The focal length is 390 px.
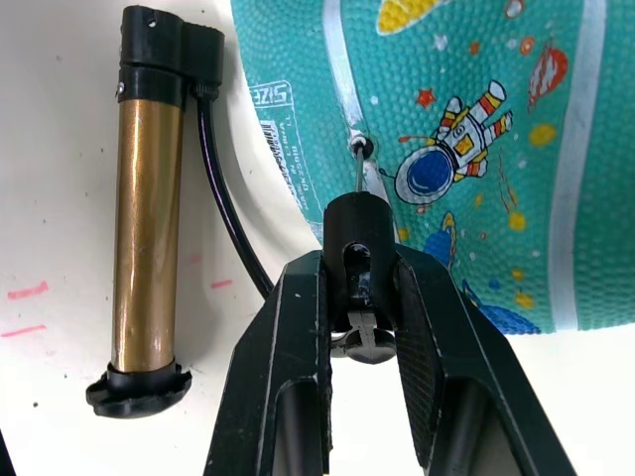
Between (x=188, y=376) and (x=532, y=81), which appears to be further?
(x=188, y=376)

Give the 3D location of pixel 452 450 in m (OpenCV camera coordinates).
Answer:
(0.022, 0.036, 0.064)

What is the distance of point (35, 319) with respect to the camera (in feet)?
0.675

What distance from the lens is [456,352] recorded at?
0.063 metres

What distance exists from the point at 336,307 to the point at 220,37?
0.158m

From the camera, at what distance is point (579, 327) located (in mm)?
100

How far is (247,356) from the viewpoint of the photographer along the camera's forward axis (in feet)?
0.212

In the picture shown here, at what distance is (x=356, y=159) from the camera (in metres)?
0.115

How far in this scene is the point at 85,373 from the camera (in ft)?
0.691

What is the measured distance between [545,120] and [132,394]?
20.0cm

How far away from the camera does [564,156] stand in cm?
8.8

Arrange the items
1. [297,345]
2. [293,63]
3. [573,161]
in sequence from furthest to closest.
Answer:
[293,63], [573,161], [297,345]

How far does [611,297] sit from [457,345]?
52mm

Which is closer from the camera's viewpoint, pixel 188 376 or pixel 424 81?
pixel 424 81

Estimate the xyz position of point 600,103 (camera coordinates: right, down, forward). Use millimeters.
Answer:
(61, -28, 83)

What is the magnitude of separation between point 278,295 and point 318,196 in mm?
57

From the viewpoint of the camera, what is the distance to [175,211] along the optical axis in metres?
0.185

